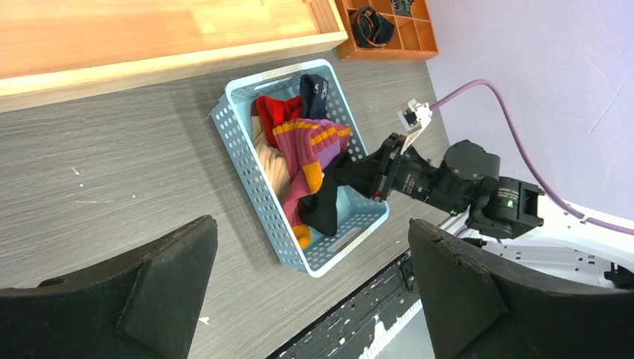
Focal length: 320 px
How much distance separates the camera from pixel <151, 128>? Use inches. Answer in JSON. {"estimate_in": 16.9}
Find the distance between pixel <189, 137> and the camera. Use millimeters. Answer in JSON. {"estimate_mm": 459}
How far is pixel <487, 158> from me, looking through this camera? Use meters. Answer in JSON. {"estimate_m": 0.406}
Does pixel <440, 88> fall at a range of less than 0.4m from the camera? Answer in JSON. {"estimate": false}
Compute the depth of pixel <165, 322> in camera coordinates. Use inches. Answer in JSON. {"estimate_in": 3.9}
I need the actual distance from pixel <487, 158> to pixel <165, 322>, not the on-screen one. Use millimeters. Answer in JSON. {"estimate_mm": 411}
